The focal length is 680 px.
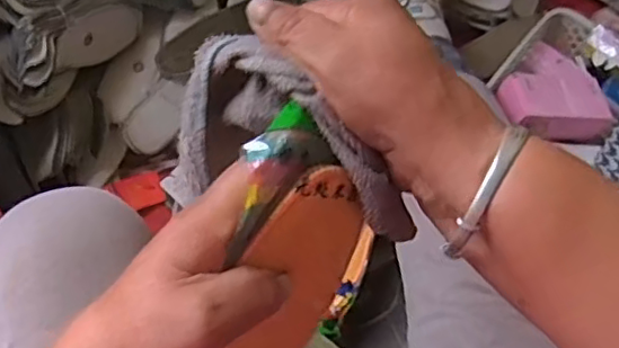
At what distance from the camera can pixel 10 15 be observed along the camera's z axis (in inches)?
30.63

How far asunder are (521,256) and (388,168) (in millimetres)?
66

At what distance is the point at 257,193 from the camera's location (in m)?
0.282

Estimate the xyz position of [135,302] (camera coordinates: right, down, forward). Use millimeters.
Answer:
(-68, 50, 259)

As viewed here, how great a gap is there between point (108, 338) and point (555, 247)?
180mm

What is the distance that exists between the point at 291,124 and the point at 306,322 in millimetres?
106

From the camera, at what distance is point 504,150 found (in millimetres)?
288

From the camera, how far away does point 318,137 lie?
298 mm

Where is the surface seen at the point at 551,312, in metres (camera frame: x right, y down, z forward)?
(0.101, 0.059, 0.305)

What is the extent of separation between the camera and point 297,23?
0.965ft

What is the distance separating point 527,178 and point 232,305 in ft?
0.418

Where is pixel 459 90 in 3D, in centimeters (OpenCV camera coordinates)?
(6.0, -3.4, 28.9)

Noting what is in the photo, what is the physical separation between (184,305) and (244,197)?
50 millimetres

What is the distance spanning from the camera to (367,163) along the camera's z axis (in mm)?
304

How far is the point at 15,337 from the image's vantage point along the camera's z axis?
1.255 feet

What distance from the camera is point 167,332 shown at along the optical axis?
0.254 metres

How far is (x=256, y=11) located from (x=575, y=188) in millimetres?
154

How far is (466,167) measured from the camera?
0.935 ft
